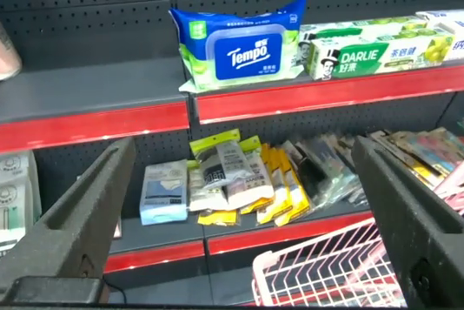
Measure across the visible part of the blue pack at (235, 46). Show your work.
Real size: about 16.6 cm
Opposite edges: (180, 50), (297, 42)
Apparent size = sqrt((297 - 180)^2 + (50 - 42)^2) = 117 px
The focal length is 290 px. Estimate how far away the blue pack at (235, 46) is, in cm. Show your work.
Depth = focal length * real size / apparent size = 290 * 16.6 / 117 = 41.1 cm
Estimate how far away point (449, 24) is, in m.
0.47
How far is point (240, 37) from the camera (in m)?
0.38
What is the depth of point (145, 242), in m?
0.72
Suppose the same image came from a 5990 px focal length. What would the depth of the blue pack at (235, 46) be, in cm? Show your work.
Depth = focal length * real size / apparent size = 5990 * 16.6 / 117 = 849.9 cm
